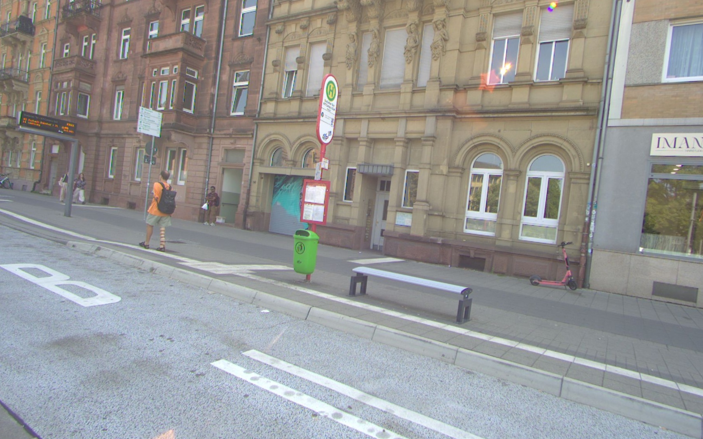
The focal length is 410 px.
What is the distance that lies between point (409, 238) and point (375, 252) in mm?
1741

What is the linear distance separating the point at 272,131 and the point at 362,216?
606 cm

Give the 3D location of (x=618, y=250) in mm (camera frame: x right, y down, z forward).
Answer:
(7141, 804, 10583)

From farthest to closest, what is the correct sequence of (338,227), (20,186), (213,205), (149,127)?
(20,186) → (213,205) → (149,127) → (338,227)

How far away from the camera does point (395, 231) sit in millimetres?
13947

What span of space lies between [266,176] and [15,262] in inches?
473

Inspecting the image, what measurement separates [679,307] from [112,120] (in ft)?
95.8

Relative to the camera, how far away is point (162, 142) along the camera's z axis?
22.1 meters

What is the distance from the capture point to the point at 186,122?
20212mm

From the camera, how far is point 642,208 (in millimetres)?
10350

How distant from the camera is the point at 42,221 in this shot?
12.8 metres

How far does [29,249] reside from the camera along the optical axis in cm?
824

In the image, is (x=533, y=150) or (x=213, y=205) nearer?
(x=533, y=150)

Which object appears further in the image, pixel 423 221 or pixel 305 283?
pixel 423 221

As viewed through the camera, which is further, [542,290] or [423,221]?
[423,221]

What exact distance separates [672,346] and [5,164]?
44860 mm

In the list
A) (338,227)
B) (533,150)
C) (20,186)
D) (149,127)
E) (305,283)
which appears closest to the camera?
(305,283)

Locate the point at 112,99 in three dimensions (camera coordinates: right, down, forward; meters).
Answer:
(-14.82, -7.15, 25.98)

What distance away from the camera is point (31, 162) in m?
32.5

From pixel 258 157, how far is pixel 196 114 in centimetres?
472

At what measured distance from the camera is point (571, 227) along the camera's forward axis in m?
11.3

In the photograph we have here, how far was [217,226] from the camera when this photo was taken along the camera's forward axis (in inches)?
745

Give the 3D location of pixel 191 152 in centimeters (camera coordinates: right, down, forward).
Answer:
(-788, -321, 2052)
